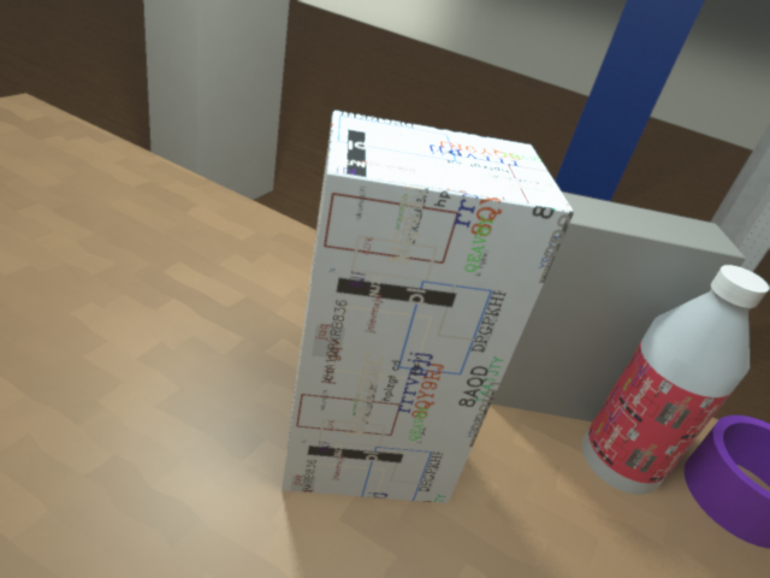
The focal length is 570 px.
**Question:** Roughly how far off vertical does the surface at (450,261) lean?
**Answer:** 0 degrees

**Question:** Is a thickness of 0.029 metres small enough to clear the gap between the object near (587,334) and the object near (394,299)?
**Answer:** yes

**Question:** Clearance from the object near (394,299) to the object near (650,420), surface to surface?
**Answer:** 0.126 metres

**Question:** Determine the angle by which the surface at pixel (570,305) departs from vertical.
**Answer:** 0 degrees

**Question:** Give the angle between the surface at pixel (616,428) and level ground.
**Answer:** 90 degrees

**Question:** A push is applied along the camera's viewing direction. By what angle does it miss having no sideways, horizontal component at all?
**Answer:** 55 degrees

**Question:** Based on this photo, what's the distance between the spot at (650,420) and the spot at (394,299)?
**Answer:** 0.239 metres

